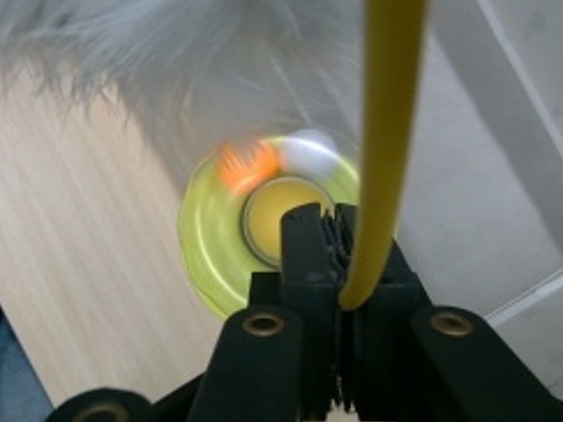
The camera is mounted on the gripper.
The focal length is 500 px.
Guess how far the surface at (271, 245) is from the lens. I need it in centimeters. Approx. 17.6 centimeters.
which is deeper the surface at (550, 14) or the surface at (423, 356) The surface at (550, 14).
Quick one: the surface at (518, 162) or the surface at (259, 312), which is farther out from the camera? The surface at (518, 162).
